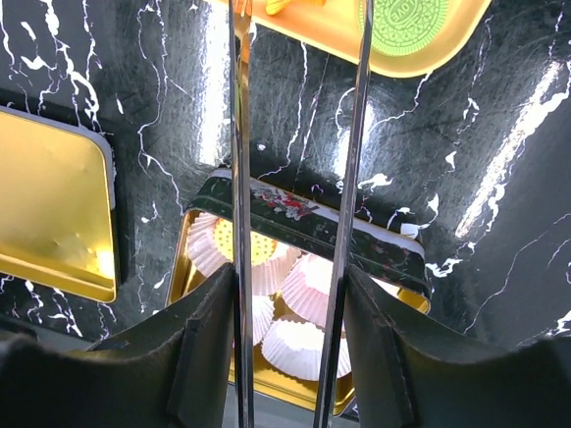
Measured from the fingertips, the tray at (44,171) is 259 mm away.
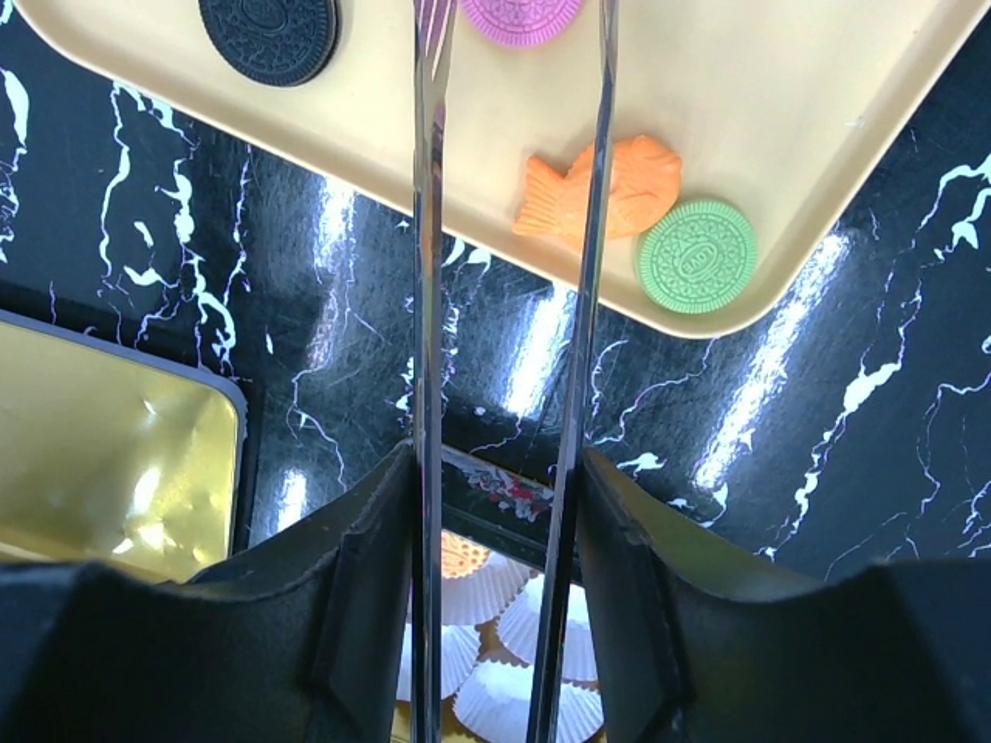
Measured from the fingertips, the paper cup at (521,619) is 188 mm away.
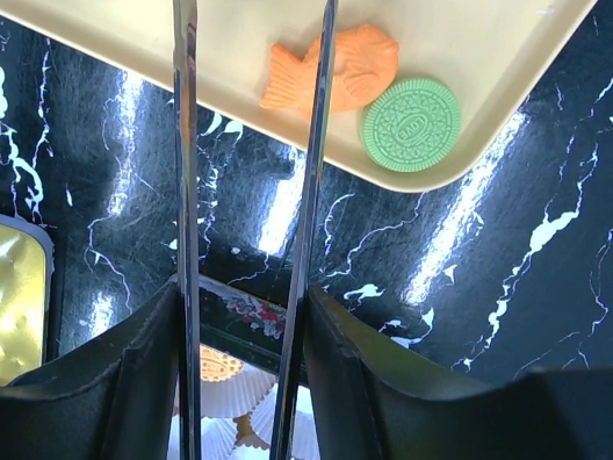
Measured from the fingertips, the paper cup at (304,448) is 204 mm away.
